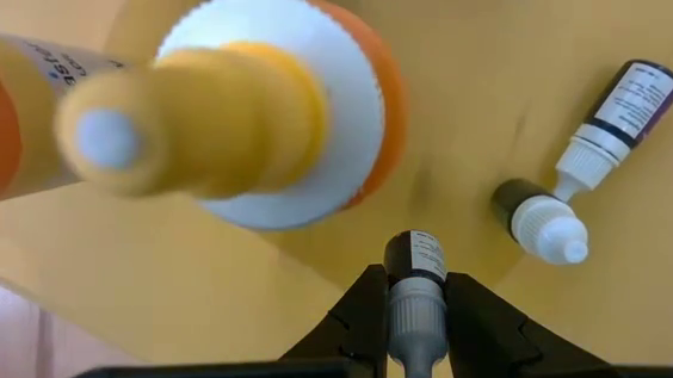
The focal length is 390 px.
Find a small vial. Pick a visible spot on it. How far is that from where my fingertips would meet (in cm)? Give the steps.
Where the fingertips would meet: at (421, 285), depth ≈ 11.0 cm
Small vial: at (646, 87), depth ≈ 11.5 cm
Forward = object depth - fingertip depth = 11.5 - 11.0 = 0.5 cm
Right of the fingertips ≈ 6.8 cm
Down from the fingertips ≈ -5.8 cm
Straight-line distance = sqrt(forward^2 + right^2 + down^2) = sqrt(0.5^2 + 6.8^2 + (-5.8)^2) = 9.0 cm
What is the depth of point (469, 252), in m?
0.15
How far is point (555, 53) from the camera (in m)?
0.13
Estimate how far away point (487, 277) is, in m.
0.15
